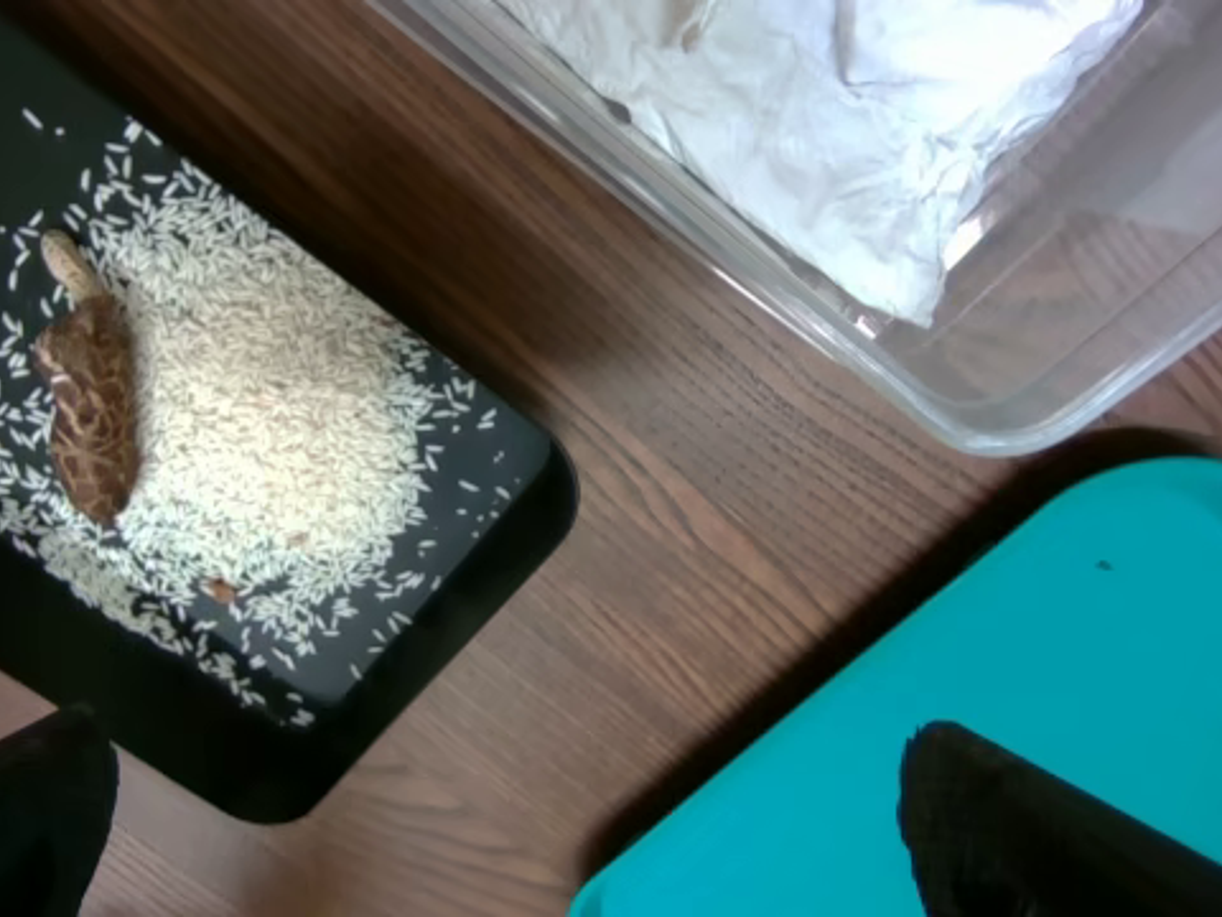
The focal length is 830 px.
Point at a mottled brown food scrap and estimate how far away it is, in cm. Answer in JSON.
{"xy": [82, 347], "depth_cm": 25.0}
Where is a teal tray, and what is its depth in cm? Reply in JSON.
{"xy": [1116, 648], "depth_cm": 27.9}
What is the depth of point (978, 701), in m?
0.291
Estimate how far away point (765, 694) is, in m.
0.302
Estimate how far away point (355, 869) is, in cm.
35.2
